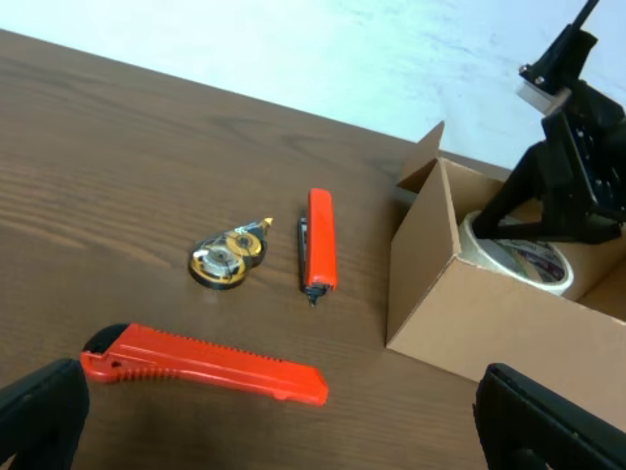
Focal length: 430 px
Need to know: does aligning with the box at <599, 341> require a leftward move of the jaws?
No
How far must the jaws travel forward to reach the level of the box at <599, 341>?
Approximately 128 mm
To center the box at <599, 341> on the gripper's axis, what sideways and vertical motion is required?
Right: 192 mm / down: 96 mm
